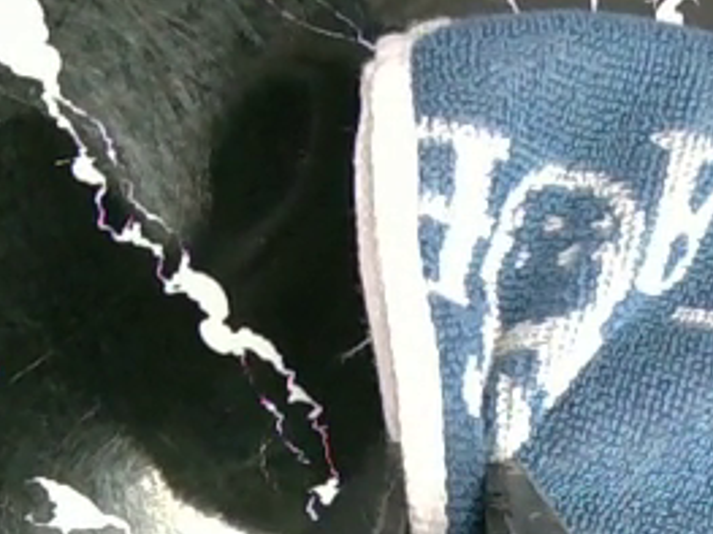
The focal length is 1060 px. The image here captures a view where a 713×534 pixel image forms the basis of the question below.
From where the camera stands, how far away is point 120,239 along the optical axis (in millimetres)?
172

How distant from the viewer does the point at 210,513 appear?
185mm

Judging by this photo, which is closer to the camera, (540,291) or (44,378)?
(540,291)

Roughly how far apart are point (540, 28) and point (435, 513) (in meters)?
0.070

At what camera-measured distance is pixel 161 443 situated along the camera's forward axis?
18.0cm

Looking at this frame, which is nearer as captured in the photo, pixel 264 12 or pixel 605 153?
pixel 605 153

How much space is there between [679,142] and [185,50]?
7.7cm

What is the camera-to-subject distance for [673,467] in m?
0.142

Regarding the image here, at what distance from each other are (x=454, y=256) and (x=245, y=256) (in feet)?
0.172

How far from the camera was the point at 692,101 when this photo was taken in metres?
0.149

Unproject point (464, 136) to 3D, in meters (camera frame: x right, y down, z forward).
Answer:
(0.015, -0.017, 0.141)

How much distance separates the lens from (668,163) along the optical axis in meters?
0.147

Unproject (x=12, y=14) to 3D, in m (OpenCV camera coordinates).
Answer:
(-0.049, -0.036, 0.161)

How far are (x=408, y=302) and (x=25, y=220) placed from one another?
67 mm

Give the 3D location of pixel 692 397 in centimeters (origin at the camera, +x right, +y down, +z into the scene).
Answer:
(4.7, 1.8, 14.3)

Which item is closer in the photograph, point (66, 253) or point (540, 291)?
point (540, 291)

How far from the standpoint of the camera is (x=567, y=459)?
0.463ft

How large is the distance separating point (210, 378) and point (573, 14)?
84 mm

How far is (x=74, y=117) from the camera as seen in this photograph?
0.166 m

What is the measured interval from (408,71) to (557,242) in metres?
0.030

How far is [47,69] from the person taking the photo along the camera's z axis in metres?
0.164
